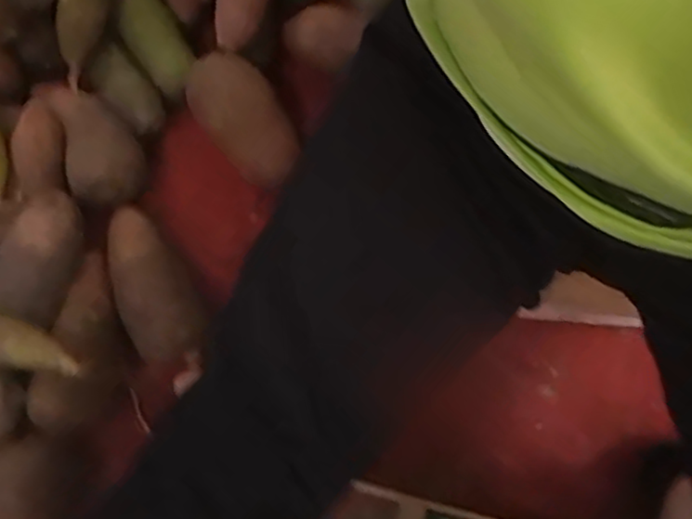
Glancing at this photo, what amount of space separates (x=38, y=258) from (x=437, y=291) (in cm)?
41.2

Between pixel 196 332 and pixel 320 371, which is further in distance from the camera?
pixel 196 332

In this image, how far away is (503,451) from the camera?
655 mm

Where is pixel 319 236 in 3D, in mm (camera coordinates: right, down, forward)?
(-17, -15, 447)

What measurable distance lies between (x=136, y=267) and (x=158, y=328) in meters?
0.065

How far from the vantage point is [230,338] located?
0.439 meters

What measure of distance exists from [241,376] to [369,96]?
0.663 feet

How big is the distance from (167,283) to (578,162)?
1.488 feet

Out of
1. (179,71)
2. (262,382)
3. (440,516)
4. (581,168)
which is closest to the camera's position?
(581,168)

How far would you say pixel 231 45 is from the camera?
0.717m

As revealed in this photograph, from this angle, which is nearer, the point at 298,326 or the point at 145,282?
the point at 298,326

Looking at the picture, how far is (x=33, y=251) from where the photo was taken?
658mm

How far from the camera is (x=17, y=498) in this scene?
24.09 inches

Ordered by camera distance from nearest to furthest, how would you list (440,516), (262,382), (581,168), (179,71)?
(581,168), (262,382), (440,516), (179,71)

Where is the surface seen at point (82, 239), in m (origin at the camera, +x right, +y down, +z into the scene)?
(-0.262, -0.020, 0.685)

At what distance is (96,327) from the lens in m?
0.660

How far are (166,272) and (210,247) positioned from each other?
0.056 m

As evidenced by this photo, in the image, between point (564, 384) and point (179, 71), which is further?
point (179, 71)

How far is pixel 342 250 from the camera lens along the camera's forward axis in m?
0.450

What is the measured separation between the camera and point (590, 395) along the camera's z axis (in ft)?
2.170

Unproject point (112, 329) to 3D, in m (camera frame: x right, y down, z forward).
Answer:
(-0.226, 0.068, 0.667)

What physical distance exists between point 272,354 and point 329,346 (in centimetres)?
3.8

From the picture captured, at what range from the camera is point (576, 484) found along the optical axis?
631mm
